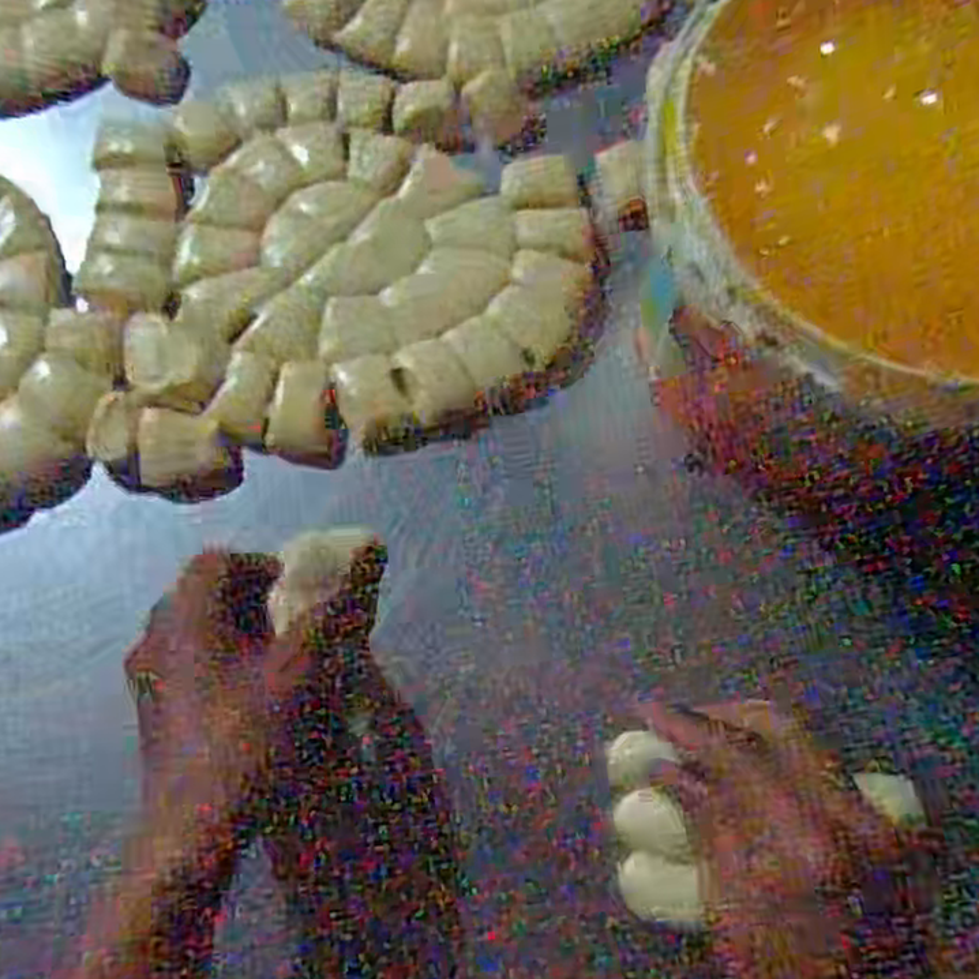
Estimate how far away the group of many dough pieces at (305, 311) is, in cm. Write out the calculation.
Endpoints: (75, 284), (600, 284)
True size ≈ 28.3 cm
Size in pixels = 600 - 75 = 525 px
Focal length ≈ 990 px
Depth = focal length · true size / size in pixels = 990 · 28.3 / 525 = 53.4 cm
